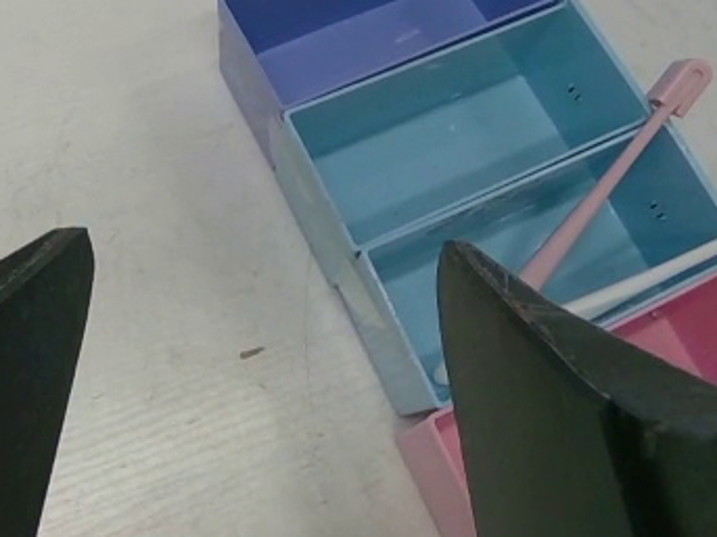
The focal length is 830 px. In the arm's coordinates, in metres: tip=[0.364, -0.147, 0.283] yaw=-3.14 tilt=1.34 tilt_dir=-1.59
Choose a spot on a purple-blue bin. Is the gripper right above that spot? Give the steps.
Purple-blue bin: at (314, 26)
Going straight down, the gripper lands at: (228, 443)
Error right in the image ≈ 0.038 m
Error up in the image ≈ 0.229 m
Image right, in the arm's axes = (cos(yaw), sin(yaw)) = (cos(-3.14), sin(-3.14)) = (-1.000, -0.002)
Image up, in the arm's axes = (-sin(yaw), cos(yaw)) = (0.002, -1.000)
Move = error right × image right + error up × image up = 0.038 × (-1.000, -0.002) + 0.229 × (0.002, -1.000) = (-0.038, -0.229) m
New position = tip + move = (0.364, -0.147) + (-0.038, -0.229) = (0.326, -0.376) m
Length of the move = √((-0.038)² + (-0.229)²) = 0.232 m
Lined up (within 0.02 m)? 0.232 ≥ 0.02, so no
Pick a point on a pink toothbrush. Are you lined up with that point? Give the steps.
Pink toothbrush: at (680, 86)
Going straight down, the gripper lands at: (228, 443)
Error right in the image ≈ 0.202 m
Error up in the image ≈ 0.152 m
Image right, in the arm's axes = (cos(yaw), sin(yaw)) = (cos(-3.14), sin(-3.14)) = (-1.000, -0.002)
Image up, in the arm's axes = (-sin(yaw), cos(yaw)) = (0.002, -1.000)
Move = error right × image right + error up × image up = 0.202 × (-1.000, -0.002) + 0.152 × (0.002, -1.000) = (-0.202, -0.152) m
New position = tip + move = (0.364, -0.147) + (-0.202, -0.152) = (0.162, -0.299) m
Length of the move = √((-0.202)² + (-0.152)²) = 0.253 m
Lined up (within 0.02 m)? 0.253 ≥ 0.02, so no
